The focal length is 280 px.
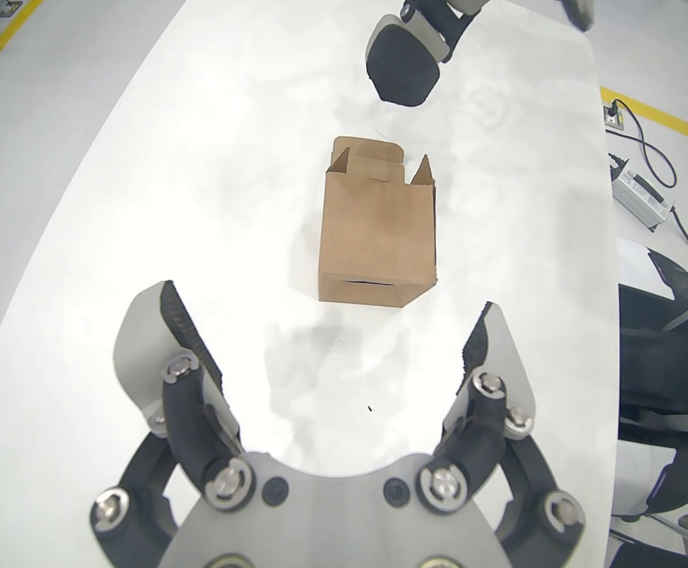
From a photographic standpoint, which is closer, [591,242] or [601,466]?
[601,466]

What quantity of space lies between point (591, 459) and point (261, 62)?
0.55 meters

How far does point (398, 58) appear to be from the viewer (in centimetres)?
19.5

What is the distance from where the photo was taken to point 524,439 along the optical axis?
7.7 cm

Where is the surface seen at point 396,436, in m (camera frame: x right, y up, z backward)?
(0.044, -0.129, -0.233)

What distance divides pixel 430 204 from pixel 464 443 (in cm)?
16.9

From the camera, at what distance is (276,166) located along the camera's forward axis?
0.959ft

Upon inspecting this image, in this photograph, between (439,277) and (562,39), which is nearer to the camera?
(439,277)

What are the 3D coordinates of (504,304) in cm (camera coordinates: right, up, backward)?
(16.1, -2.0, -28.1)

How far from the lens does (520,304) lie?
0.28 meters

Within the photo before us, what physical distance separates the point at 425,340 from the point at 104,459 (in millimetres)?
279

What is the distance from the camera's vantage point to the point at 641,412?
54.3 cm

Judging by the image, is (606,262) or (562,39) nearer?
(606,262)

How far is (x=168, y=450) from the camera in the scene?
7.6cm

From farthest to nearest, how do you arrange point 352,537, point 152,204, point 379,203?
point 152,204, point 379,203, point 352,537

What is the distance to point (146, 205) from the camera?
0.869 feet

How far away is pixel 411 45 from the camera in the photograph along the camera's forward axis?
0.19 metres

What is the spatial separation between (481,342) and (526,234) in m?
0.27

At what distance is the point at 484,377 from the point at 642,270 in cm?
79.0

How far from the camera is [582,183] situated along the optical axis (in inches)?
13.29

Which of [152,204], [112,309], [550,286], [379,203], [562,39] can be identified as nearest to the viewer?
[379,203]

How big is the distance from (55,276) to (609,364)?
1.785ft

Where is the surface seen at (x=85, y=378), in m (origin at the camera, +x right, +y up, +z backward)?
(-0.211, -0.077, -0.214)
